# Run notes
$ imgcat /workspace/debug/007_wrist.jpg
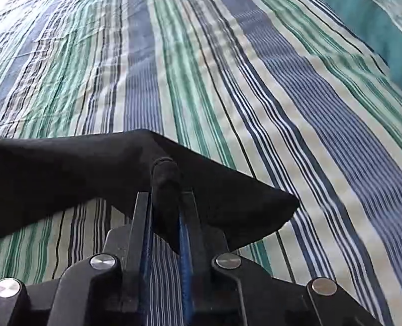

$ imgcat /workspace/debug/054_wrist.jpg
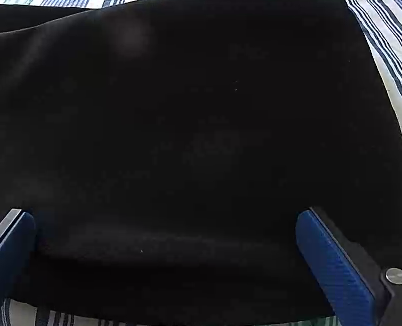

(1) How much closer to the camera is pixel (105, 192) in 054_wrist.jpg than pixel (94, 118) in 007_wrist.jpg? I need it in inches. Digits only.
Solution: 11.9
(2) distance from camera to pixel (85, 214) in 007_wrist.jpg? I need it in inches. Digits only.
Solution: 12.2
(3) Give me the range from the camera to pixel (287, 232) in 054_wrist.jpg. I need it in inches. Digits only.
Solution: 4.5
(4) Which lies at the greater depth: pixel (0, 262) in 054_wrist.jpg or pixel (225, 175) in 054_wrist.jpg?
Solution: pixel (225, 175) in 054_wrist.jpg
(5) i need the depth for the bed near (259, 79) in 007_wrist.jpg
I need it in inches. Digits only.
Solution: 15.1
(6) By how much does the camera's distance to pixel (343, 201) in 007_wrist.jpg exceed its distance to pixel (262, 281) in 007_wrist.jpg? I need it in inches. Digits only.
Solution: 6.8
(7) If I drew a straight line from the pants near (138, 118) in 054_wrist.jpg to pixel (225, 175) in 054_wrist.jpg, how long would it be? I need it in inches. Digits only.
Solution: 1.8
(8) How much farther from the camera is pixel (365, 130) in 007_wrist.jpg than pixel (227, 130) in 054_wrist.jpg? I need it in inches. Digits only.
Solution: 6.0
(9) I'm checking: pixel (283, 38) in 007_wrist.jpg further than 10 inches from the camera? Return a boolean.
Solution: true
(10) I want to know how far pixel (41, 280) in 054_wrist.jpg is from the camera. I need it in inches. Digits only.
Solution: 4.3
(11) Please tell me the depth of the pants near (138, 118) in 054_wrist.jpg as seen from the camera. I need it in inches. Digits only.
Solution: 5.2
